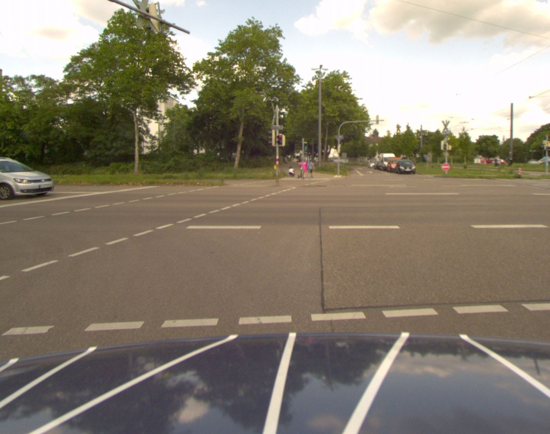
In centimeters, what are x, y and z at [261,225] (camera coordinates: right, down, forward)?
(-30, 17, 837)

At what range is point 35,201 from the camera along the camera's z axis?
13541 millimetres

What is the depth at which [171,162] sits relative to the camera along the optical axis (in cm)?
3312

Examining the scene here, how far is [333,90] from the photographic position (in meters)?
40.5

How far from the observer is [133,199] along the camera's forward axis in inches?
543

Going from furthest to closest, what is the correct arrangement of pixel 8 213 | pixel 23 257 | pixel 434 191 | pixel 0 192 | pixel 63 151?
pixel 63 151 → pixel 434 191 → pixel 0 192 → pixel 8 213 → pixel 23 257

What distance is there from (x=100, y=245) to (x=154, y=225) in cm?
176

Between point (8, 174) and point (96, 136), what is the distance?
19211mm

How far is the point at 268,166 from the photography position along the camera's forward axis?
41.8 m

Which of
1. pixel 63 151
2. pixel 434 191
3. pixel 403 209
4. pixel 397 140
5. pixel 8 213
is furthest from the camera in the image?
pixel 397 140

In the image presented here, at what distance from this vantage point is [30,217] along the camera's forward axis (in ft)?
33.6

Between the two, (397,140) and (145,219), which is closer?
(145,219)

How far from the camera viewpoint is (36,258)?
618 cm

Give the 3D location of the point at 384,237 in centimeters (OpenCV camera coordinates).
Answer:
(224, 40, 677)

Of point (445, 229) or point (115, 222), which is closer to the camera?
point (445, 229)

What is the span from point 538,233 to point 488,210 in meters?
3.19

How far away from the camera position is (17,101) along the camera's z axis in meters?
34.2

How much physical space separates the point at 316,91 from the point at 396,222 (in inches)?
1544

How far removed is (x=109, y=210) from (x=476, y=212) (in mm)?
11224

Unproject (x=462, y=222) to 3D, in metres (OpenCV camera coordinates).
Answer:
(4.64, 0.12, 8.08)

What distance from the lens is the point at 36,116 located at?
3340cm

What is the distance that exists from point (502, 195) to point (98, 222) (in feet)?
48.7

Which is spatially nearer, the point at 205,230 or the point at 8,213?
the point at 205,230
